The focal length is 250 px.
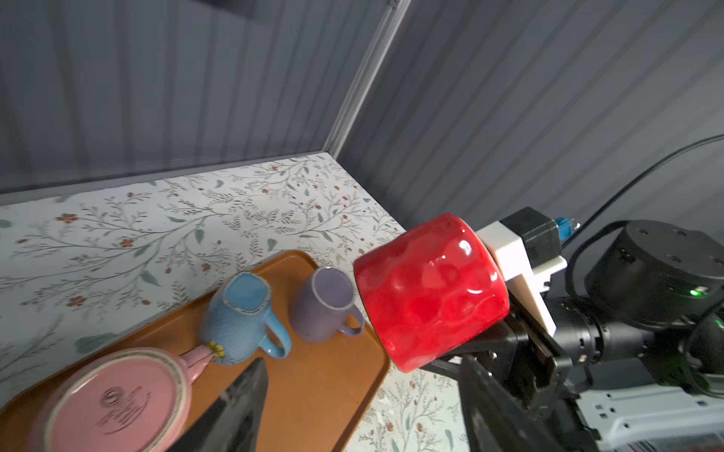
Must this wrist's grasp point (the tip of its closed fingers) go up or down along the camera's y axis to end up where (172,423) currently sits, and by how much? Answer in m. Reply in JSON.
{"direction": "down", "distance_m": 0.088}

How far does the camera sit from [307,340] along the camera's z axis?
40.0 cm

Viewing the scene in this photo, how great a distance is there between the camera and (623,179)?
0.507 meters

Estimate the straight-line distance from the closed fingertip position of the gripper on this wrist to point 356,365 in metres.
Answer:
0.360

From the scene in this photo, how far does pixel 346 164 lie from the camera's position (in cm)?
87.5

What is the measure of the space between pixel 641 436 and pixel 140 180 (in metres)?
0.855

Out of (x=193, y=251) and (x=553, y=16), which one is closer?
(x=193, y=251)

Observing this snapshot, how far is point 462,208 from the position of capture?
0.698 meters

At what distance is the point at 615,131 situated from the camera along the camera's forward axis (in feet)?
1.618

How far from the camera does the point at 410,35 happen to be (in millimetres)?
646

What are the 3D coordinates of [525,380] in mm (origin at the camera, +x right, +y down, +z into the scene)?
(128, 114, 200)

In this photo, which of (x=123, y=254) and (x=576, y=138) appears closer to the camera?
(x=123, y=254)

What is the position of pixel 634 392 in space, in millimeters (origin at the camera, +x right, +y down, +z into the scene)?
(390, 223, 362)

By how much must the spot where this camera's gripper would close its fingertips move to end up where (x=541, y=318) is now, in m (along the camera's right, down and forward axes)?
(0.138, 0.015, 0.101)

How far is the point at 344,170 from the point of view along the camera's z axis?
809mm

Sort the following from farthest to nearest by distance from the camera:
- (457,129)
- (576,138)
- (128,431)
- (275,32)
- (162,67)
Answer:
1. (457,129)
2. (576,138)
3. (275,32)
4. (162,67)
5. (128,431)

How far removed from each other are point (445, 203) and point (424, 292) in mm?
601

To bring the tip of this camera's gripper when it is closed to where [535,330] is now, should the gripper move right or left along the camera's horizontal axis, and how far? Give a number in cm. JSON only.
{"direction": "right", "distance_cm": 13.9}

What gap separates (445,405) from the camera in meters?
0.451

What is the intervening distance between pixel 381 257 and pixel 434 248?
0.122ft

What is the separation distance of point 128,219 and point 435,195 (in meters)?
0.668

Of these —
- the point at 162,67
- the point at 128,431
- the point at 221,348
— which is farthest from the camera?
the point at 162,67

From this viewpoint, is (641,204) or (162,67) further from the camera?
(641,204)

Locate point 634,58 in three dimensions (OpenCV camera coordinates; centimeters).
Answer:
(48.8, -28.2, 45.5)

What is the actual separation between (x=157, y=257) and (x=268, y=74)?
38.1cm

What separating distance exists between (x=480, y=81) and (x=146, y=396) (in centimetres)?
73.6

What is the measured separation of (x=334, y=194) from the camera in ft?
2.299
